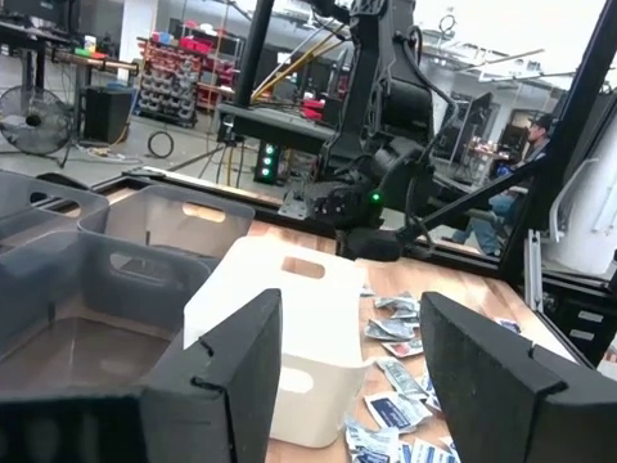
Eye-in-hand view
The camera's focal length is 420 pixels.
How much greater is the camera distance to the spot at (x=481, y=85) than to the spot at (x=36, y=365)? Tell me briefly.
That's about 12.1 feet.
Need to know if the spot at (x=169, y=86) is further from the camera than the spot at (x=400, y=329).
yes
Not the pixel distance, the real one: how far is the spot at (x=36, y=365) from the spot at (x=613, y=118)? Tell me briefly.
Roughly 14.1 feet in a straight line.
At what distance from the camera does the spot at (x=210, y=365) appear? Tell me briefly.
It's roughly 0.2 feet from the lens.
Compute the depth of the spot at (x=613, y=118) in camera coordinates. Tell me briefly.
The camera is 11.2 feet from the spot at (x=613, y=118).
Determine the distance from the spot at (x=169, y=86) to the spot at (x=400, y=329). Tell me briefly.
Close to 14.4 feet.
